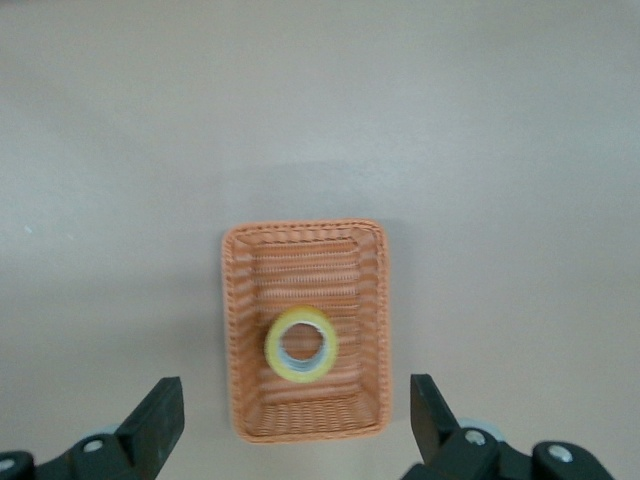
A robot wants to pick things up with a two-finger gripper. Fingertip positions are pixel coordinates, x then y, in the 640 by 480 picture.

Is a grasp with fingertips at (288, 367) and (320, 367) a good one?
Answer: No

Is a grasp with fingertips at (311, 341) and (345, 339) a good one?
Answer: Yes

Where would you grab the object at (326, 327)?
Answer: [[315, 340], [341, 340]]

